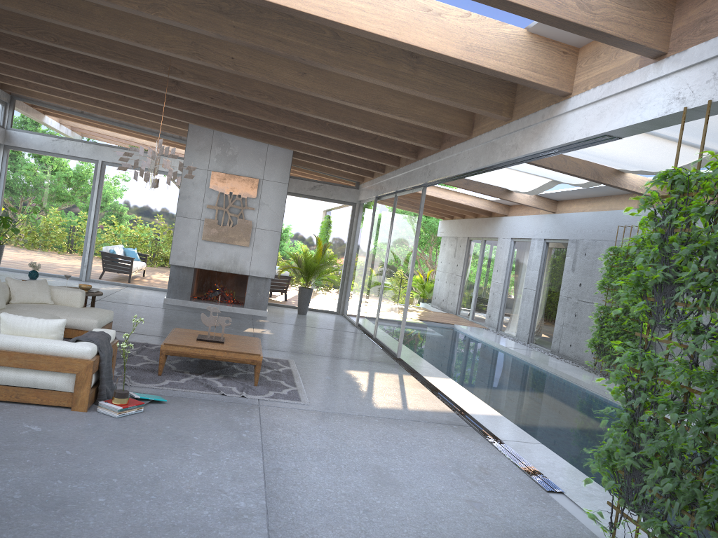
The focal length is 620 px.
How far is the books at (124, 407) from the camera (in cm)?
509.5
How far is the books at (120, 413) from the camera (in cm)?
508.6
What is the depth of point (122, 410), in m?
5.095
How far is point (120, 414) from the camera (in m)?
5.075
